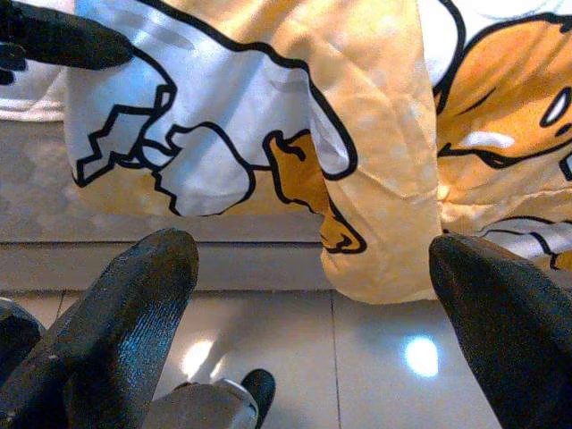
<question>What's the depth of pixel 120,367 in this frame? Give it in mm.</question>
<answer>62 mm</answer>
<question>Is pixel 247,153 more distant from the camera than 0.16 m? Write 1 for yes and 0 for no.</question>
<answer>1</answer>
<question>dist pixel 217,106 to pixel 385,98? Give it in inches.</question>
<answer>4.6 in</answer>
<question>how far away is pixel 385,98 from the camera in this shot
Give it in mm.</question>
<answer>213 mm</answer>
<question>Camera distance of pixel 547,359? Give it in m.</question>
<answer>0.060 m</answer>
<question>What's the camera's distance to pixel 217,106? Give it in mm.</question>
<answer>261 mm</answer>
